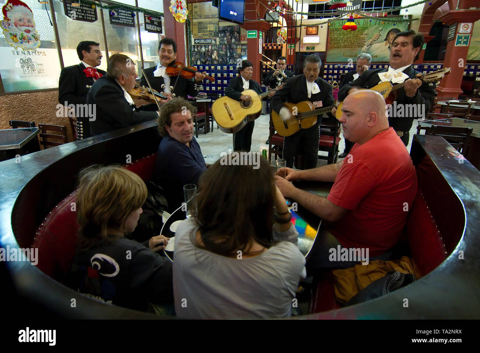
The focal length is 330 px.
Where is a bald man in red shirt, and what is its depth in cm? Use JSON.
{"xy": [360, 185], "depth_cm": 143.2}
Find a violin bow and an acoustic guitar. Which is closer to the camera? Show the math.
Violin bow: pixel (150, 88), depth ≈ 277.6 cm
Acoustic guitar: pixel (391, 88), depth ≈ 229.8 cm
Depths: 229.8 < 277.6
Closer: acoustic guitar
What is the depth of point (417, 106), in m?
2.262
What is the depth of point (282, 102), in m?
3.083
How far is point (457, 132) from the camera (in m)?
2.772
